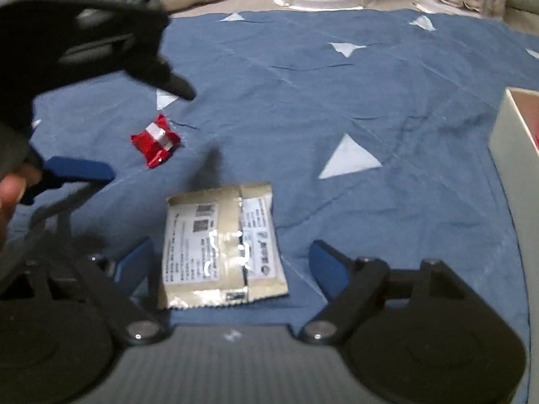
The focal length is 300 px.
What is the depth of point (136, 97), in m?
0.276
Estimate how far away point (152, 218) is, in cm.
18.6
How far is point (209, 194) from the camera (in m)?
0.184
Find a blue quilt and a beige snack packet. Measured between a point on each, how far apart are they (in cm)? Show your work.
Blue quilt: pixel (353, 94), depth ~ 23.0 cm
Beige snack packet: pixel (222, 249), depth ~ 15.6 cm
Gap in the image plane ~ 15.1 cm
Depth gap = 23.0 - 15.6 = 7.4 cm
Distance = sqrt(gap in the image plane**2 + depth gap**2) = sqrt(15.1**2 + 7.4**2) = 16.8 cm
